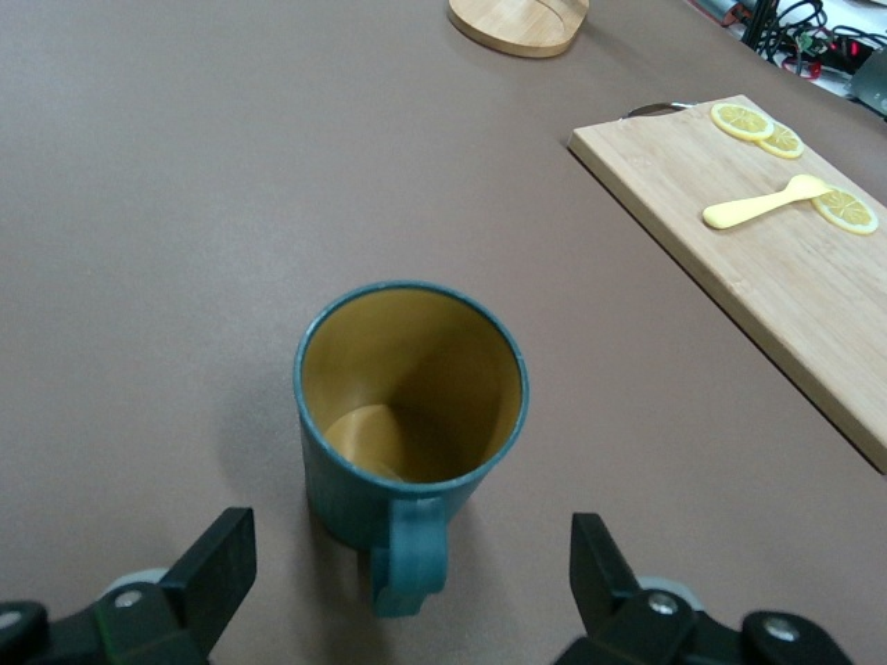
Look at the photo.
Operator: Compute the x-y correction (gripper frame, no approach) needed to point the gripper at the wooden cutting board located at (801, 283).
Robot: 268 mm right; 82 mm up
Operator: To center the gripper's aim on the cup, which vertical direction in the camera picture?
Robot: up
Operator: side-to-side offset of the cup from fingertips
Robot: 8 mm left
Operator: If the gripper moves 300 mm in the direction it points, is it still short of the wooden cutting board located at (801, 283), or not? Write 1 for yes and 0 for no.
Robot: 0
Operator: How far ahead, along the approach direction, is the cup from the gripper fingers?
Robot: 104 mm
